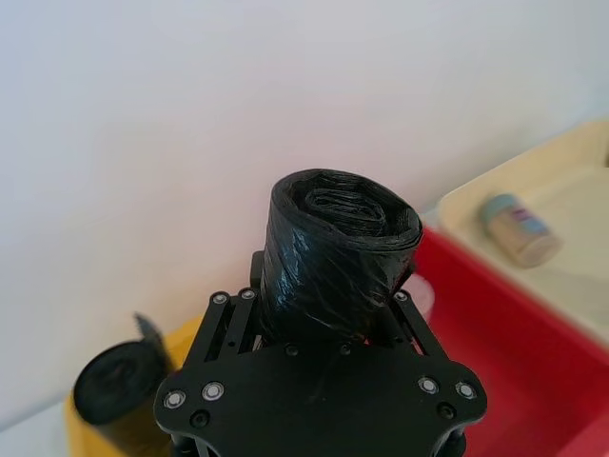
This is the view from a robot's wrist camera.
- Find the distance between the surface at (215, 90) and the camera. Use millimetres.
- 273 millimetres
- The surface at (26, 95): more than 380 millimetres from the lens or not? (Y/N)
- N
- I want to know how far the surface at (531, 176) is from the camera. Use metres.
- 0.473 metres
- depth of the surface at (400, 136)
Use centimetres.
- 40.0 centimetres
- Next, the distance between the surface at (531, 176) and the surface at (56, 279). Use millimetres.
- 524 millimetres
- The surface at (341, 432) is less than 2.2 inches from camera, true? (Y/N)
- N
